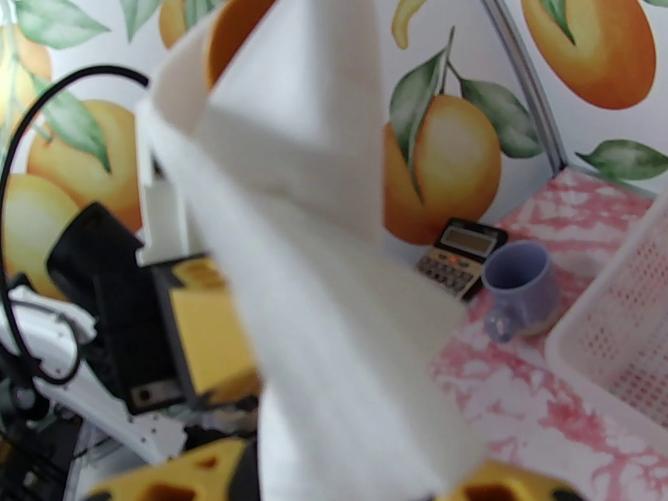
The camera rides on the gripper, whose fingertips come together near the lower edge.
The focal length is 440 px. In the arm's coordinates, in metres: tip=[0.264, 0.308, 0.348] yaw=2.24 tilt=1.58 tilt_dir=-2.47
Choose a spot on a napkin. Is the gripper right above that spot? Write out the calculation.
Napkin: at (271, 159)
Going straight down, the gripper lands: below the picture
Gap right in the picture ~ 0.017 m
Gap up in the picture ~ 0.031 m
Picture right, in the arm's axes = (cos(yaw), sin(yaw)) = (cos(2.24), sin(2.24)) = (-0.620, 0.784)
Picture up, in the arm's axes = (-sin(yaw), cos(yaw)) = (-0.784, -0.620)
Move = gap right * picture right + gap up * picture up = 0.017 * (-0.620, 0.784) + 0.031 * (-0.784, -0.620) = (-0.035, -0.006) m
New position = tip + move = (0.264, 0.308) + (-0.035, -0.006) = (0.229, 0.302) m
Length of the move = sqrt((-0.035)**2 + (-0.006)**2) = 0.036 m
Lined up (within 0.02 m)? 0.036 >= 0.02, so no
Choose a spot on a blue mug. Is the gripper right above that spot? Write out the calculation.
Blue mug: at (531, 312)
Going straight down, the gripper lands: below the picture
Gap right in the picture ~ 0.109 m
Gap up in the picture ~ 0.328 m
Picture right, in the arm's axes = (cos(yaw), sin(yaw)) = (cos(2.24), sin(2.24)) = (-0.620, 0.784)
Picture up, in the arm's axes = (-sin(yaw), cos(yaw)) = (-0.784, -0.620)
Move = gap right * picture right + gap up * picture up = 0.109 * (-0.620, 0.784) + 0.328 * (-0.784, -0.620) = (-0.325, -0.118) m
New position = tip + move = (0.264, 0.308) + (-0.325, -0.118) = (-0.061, 0.190) m
Length of the move = sqrt((-0.325)**2 + (-0.118)**2) = 0.346 m
Lined up (within 0.02 m)? 0.346 >= 0.02, so no
